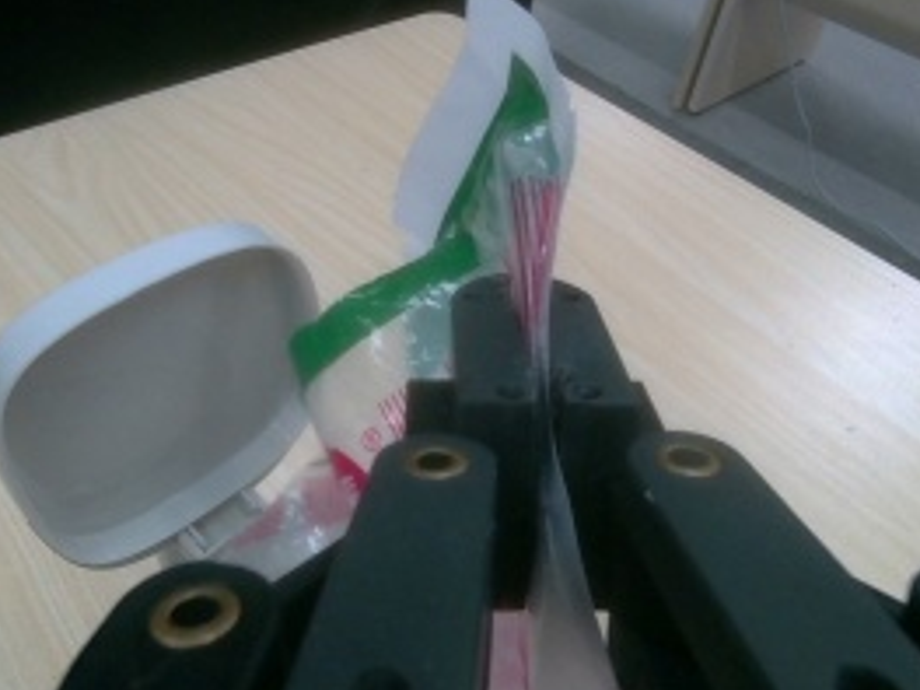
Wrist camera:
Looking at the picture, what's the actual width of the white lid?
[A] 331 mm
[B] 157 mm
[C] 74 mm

[C] 74 mm

